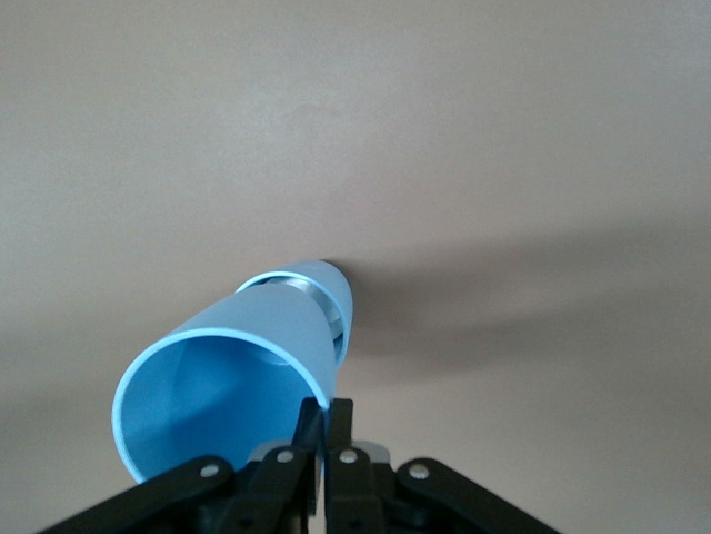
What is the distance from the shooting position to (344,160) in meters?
0.336

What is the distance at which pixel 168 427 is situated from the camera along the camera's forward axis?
0.584ft

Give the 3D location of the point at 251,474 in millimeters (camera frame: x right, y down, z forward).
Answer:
(-29, 56, 116)

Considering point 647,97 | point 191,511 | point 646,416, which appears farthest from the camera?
point 646,416

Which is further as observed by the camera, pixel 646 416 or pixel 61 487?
pixel 61 487

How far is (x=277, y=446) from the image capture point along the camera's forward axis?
0.411 ft

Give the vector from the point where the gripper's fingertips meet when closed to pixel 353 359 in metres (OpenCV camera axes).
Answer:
(0.007, 0.018, 0.204)

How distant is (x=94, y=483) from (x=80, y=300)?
0.611 feet

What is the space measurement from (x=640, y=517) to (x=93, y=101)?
0.579 m

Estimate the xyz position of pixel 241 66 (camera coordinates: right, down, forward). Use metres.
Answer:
(-0.090, -0.156, 0.330)

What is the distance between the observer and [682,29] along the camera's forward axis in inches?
11.64

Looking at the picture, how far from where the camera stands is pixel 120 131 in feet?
1.145

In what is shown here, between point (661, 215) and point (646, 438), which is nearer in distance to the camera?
point (661, 215)

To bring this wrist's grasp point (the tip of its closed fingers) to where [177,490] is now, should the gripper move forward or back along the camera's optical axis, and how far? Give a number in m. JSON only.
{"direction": "back", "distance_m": 0.062}

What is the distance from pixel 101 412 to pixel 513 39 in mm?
474

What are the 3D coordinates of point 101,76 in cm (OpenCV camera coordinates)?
(-20.6, -15.4, 34.2)

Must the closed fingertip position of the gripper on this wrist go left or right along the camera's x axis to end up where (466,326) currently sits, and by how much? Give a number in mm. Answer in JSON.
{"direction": "right", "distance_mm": 99}

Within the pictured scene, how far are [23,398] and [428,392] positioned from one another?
0.382 meters

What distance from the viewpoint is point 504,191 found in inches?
12.94

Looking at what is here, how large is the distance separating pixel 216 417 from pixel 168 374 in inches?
1.27

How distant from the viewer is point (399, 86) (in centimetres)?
32.2

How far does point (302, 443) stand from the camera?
12.7cm

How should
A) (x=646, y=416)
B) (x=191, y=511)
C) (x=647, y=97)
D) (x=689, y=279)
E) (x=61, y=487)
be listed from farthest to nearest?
1. (x=61, y=487)
2. (x=646, y=416)
3. (x=689, y=279)
4. (x=647, y=97)
5. (x=191, y=511)

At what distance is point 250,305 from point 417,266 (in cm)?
19.4

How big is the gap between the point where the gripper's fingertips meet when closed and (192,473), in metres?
0.065

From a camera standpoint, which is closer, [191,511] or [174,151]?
[191,511]

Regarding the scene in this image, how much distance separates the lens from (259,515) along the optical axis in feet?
0.288
